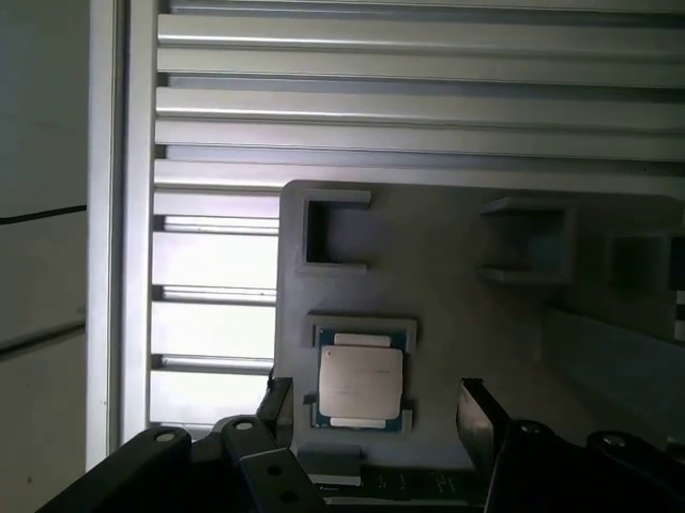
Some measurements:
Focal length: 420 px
Q: At what distance from the camera does the cpu at pixel (x=362, y=387) appear?
A: 21.7cm
B: 4.9cm
C: 10.3cm
A: A
Q: I'd like to know the distance between point (x=259, y=270) and point (x=196, y=129).
A: 8.6cm
B: 5.5cm
C: 3.5cm
D: 13.6cm
A: A
Q: what depth is point (x=370, y=66) at
A: 23.2cm
B: 39.0cm
A: A
Q: Estimate how far from the lens point (x=148, y=141) is.
A: 11.2cm
B: 23.5cm
A: B
Q: Can you tell if point (x=196, y=129) is more than 10cm away from the camera?
A: Yes
B: No
A: A
